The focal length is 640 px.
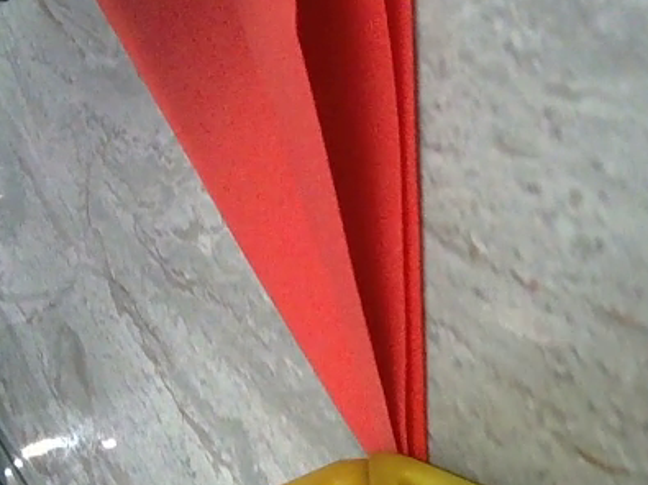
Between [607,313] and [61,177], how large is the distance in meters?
0.160

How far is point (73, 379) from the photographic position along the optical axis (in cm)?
20.7

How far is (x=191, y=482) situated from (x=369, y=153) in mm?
100

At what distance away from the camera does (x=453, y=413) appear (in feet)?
0.272

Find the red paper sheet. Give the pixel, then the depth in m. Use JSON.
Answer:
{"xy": [328, 100], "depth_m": 0.092}

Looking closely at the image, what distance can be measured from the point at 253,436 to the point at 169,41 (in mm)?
78

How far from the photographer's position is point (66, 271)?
19.4 cm

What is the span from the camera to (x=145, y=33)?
130 mm

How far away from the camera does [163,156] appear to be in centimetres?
13.5

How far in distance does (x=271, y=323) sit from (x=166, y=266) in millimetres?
39

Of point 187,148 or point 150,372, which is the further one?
point 150,372

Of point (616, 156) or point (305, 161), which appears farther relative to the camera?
point (305, 161)

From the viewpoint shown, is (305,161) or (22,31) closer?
(305,161)

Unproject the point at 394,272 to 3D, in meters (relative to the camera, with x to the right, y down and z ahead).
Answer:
(0.009, 0.004, 0.085)

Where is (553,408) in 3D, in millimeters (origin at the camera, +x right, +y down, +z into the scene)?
(26, 19, 71)

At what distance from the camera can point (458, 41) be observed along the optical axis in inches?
2.88

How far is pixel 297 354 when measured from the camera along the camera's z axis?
10.9 centimetres

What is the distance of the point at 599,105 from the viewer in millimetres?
61
